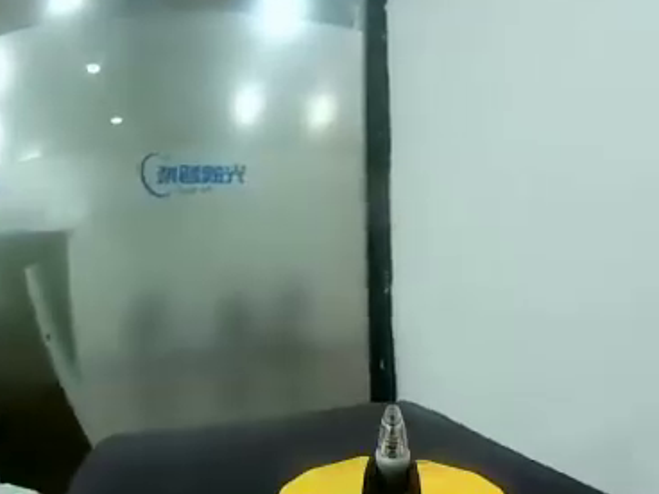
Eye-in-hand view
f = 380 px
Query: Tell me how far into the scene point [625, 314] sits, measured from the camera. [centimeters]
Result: ~33.3 cm
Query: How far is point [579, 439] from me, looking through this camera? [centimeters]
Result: ~37.4 cm
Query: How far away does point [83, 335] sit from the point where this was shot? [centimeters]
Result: ~70.4 cm
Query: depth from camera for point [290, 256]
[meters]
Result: ~0.855 m
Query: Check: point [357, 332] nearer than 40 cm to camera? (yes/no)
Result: no
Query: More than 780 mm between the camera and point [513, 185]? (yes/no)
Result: no
